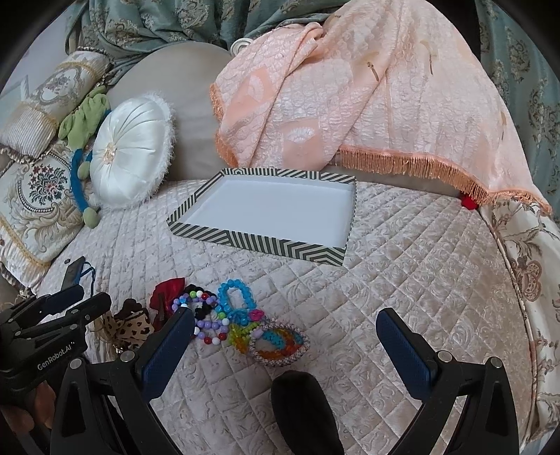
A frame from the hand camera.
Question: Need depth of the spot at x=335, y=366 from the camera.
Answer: 20.0 centimeters

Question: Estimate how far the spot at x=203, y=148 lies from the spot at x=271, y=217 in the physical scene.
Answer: 36.7 centimeters

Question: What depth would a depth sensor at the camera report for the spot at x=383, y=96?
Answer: 34.0 centimeters

